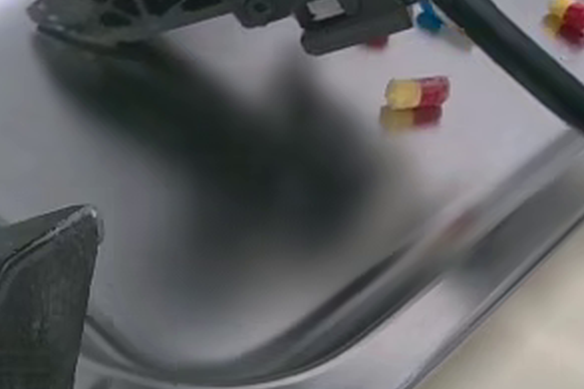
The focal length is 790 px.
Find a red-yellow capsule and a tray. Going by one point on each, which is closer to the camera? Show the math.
Red-yellow capsule: at (405, 94), depth ≈ 21.1 cm
Tray: at (301, 256), depth ≈ 16.7 cm
Compare the depths: 16.7 < 21.1
Closer to the camera: tray
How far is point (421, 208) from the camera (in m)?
0.18
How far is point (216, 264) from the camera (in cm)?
16.1
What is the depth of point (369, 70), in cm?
22.8
